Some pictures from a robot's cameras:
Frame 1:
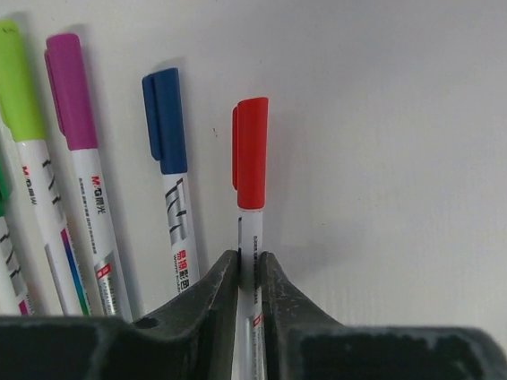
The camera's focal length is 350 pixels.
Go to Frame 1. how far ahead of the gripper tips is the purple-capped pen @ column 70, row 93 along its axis 1.5 in
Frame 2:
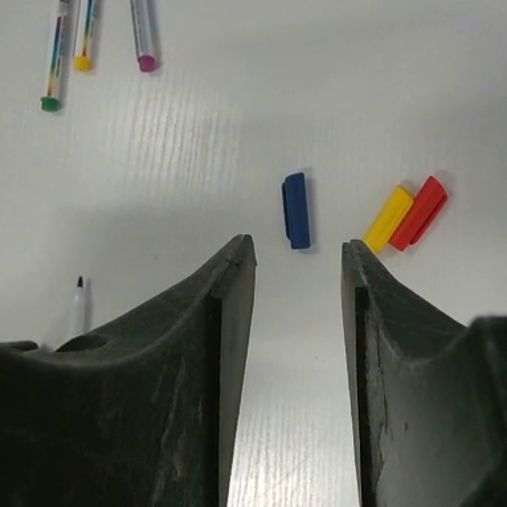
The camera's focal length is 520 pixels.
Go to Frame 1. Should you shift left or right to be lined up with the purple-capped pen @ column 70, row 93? left
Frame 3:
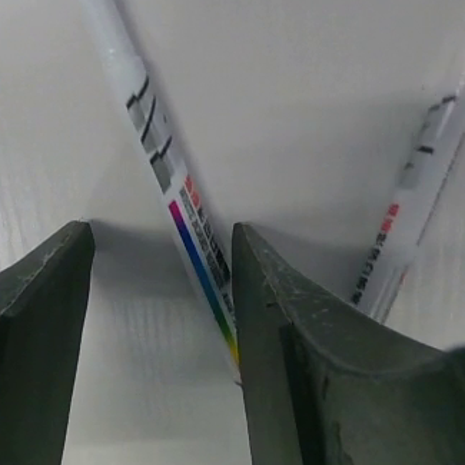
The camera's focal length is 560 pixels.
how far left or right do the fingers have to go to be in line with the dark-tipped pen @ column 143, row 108 left by 0.4 in
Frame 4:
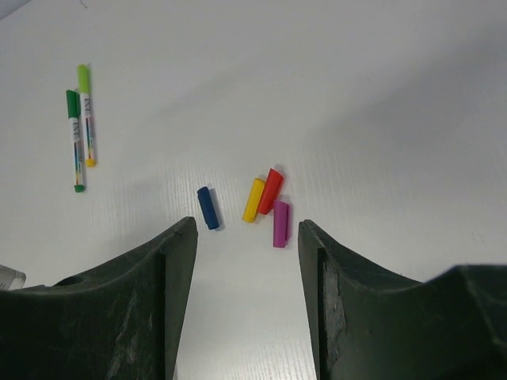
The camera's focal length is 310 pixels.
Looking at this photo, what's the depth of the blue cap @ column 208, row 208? 12.0 in
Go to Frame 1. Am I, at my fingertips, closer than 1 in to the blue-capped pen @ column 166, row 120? nope
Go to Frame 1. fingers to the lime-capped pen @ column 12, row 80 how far 4.7 in
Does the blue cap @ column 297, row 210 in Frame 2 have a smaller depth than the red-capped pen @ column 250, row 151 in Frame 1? nope
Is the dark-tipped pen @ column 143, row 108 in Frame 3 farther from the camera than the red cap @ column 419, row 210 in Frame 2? nope
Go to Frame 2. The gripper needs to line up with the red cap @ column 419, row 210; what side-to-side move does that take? right by 2.2 in
